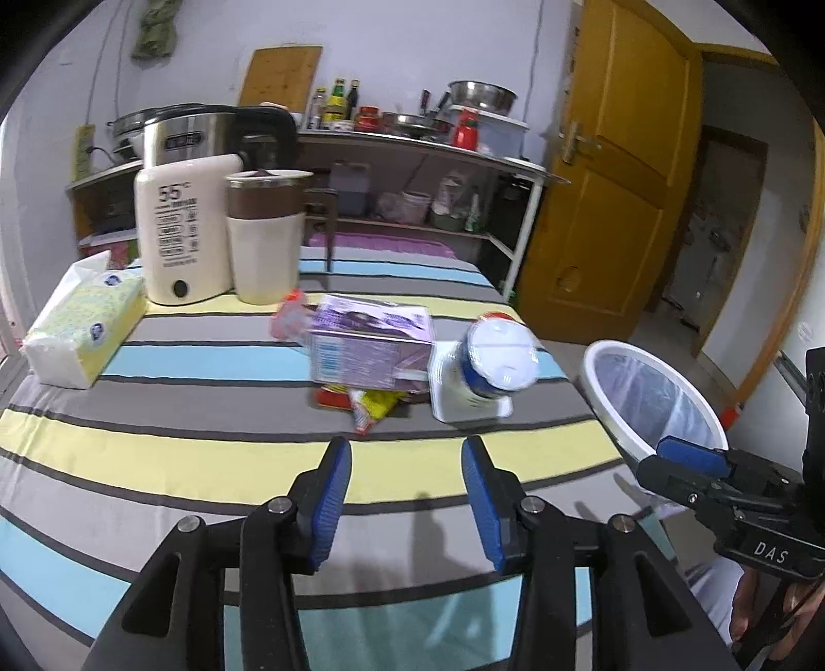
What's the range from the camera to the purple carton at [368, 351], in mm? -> 176 millimetres
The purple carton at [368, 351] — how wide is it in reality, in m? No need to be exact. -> 0.07 metres
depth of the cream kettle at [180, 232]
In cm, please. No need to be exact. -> 24 centimetres
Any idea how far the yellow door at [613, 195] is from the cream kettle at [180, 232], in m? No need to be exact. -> 1.43 metres
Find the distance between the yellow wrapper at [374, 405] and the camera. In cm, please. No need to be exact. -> 20 centimetres
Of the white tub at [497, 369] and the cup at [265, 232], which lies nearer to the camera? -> The white tub
